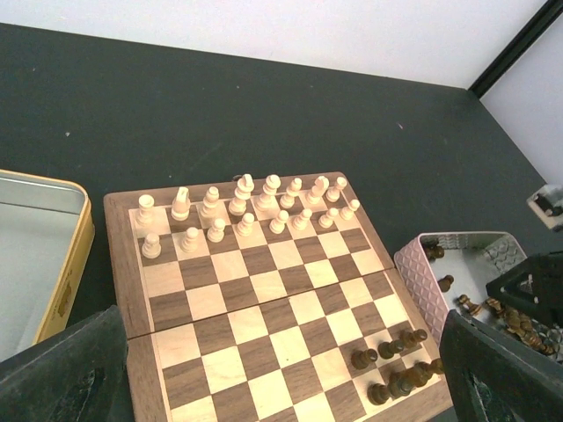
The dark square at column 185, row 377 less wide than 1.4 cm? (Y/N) N
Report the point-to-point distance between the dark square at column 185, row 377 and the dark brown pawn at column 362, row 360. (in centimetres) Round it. 15 cm
